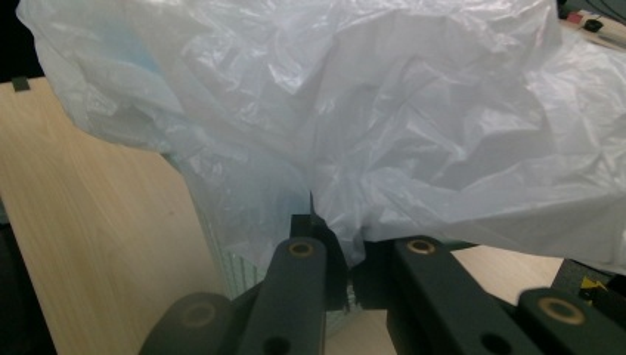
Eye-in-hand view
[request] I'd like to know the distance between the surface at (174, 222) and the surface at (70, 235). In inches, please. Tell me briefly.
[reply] Looks like 4.5 in.
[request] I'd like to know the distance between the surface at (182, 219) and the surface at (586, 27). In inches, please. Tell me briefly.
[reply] Looks like 63.4 in.
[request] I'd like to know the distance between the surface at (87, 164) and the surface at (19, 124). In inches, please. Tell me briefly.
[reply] Looks like 5.6 in.
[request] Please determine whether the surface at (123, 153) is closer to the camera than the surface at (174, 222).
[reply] No.
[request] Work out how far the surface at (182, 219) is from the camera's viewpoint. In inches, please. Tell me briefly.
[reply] Around 16.3 in.
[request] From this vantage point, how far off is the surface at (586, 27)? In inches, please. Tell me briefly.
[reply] Somewhere near 48.6 in.
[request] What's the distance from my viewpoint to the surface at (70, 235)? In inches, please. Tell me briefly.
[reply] It's roughly 14.7 in from the lens.
